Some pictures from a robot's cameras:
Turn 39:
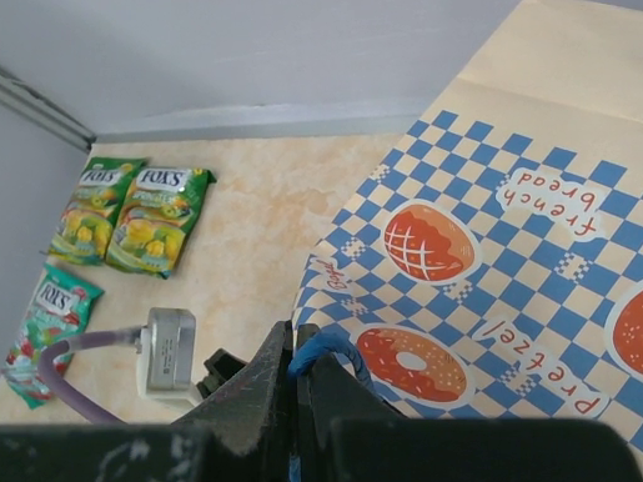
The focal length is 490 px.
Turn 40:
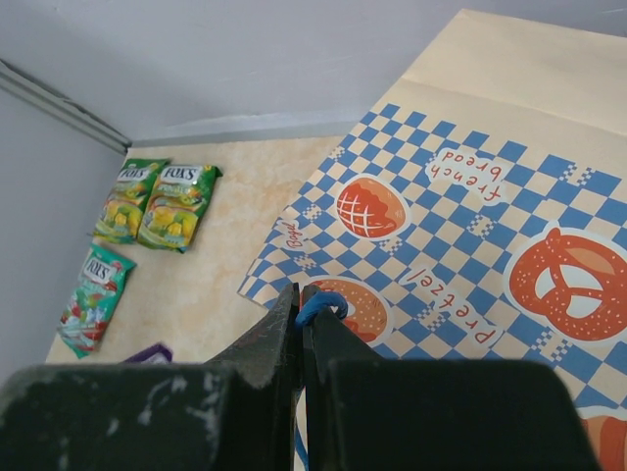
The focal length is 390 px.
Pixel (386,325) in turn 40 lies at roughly 6.8 inches from the camera.
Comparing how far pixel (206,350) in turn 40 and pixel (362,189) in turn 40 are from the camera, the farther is pixel (206,350) in turn 40.
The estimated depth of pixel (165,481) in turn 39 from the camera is 1.2 inches.
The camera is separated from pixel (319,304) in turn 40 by 4.5 inches.
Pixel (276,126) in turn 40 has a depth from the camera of 22.9 inches.
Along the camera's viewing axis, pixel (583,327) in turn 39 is 6.7 inches out.
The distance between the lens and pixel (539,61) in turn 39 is 10.8 inches.
